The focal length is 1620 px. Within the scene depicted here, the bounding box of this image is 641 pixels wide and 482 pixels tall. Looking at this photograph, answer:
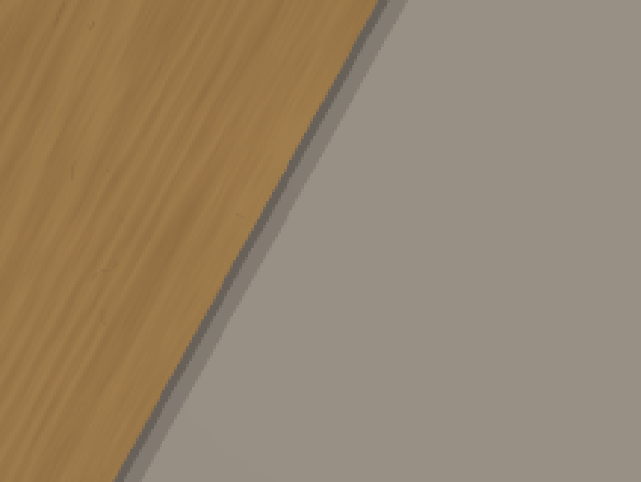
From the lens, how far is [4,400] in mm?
887

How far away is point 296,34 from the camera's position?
84.5 cm

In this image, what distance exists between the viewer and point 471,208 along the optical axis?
216mm

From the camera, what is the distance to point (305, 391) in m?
0.221

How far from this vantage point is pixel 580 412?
0.727 feet

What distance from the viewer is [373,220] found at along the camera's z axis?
0.710 ft
